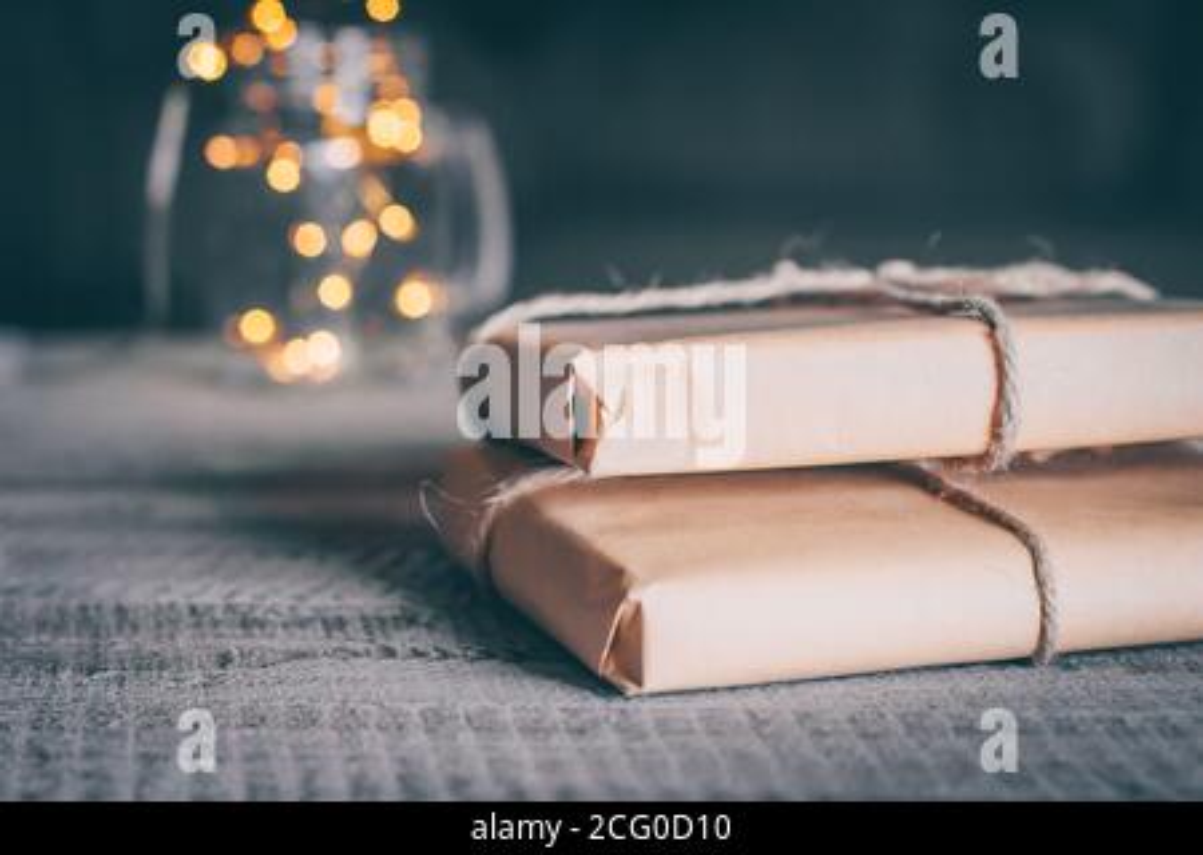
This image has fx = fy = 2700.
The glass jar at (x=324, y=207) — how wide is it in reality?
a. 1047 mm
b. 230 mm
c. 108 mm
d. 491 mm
c
